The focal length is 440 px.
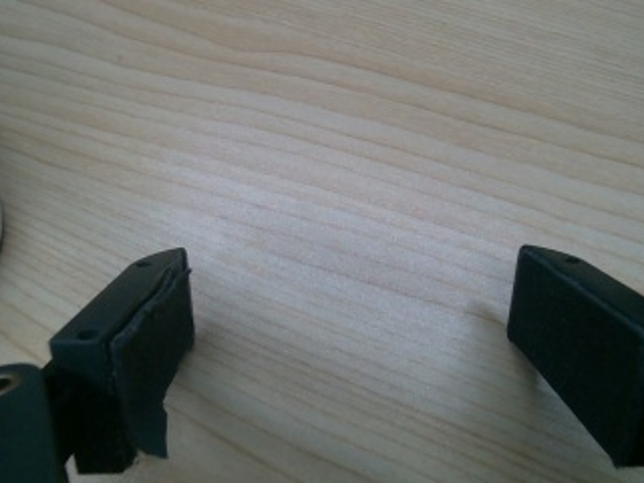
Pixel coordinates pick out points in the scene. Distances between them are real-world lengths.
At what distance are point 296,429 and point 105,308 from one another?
4.9cm

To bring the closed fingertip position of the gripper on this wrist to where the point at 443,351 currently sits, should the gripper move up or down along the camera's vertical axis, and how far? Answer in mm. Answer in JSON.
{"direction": "down", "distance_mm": 18}

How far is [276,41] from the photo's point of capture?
158 millimetres

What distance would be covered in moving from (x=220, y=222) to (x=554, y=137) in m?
0.11

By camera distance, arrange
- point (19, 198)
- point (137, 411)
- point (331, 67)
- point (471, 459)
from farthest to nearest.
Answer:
point (331, 67) > point (19, 198) > point (471, 459) > point (137, 411)

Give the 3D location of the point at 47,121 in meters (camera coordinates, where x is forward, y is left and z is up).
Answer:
(0.136, 0.087, 0.038)

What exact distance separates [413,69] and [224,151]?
0.07m

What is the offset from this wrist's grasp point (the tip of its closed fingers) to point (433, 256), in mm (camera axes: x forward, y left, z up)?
(4, -23, 5)

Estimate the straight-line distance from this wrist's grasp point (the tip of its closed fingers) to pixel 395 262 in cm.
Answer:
1.3

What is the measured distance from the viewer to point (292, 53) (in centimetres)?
15.5

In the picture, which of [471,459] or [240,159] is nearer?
[471,459]

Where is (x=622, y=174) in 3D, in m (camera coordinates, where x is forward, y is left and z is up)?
(0.133, -0.091, 0.020)

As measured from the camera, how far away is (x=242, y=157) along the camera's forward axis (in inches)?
5.16

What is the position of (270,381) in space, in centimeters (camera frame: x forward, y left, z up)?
(9.9, 1.2, -3.2)

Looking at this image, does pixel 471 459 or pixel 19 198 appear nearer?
pixel 471 459

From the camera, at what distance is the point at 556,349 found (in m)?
0.08

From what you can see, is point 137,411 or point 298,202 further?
point 298,202

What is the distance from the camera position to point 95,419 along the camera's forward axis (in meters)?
0.06

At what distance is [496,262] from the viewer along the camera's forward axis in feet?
0.38

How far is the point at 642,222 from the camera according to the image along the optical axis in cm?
12.4

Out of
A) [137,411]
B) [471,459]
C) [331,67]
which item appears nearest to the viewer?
[137,411]

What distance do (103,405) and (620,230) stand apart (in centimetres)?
13.3

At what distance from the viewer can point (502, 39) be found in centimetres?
16.3

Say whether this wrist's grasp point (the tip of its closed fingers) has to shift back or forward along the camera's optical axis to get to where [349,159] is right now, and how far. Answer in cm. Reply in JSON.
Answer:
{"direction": "forward", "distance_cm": 1.9}

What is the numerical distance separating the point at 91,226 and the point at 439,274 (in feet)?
0.31

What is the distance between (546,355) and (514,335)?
23mm

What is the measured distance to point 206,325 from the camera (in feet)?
0.34
